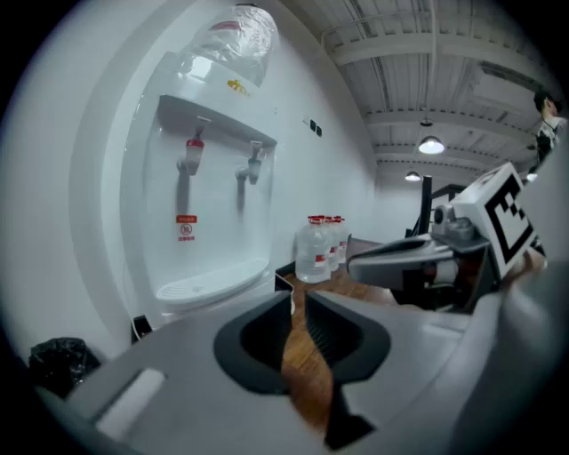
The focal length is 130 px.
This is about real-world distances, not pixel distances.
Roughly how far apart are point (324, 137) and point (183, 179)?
1.449 metres

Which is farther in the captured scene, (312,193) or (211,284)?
(312,193)

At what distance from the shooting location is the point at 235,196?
25.1 cm

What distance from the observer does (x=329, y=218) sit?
45.75 inches

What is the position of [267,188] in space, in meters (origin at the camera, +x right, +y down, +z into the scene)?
(-0.047, -0.084, 0.293)

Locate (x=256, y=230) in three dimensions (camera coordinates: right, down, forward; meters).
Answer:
(-0.072, 0.011, 0.300)

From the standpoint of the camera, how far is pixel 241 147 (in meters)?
0.239

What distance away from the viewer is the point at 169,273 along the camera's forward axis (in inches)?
6.52

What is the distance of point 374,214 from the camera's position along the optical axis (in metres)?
3.852

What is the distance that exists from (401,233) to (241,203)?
4785mm

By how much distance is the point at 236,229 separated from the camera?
0.264 m

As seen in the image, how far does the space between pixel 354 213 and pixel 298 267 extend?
1.776 metres

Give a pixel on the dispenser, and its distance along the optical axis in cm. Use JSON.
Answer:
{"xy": [214, 196], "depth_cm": 21.9}

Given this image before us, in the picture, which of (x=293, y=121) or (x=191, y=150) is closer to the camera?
(x=191, y=150)

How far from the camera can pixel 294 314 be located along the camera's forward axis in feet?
2.088

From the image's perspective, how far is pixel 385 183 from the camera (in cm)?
372.3

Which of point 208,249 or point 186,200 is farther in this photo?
point 208,249

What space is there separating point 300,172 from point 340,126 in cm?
119.4
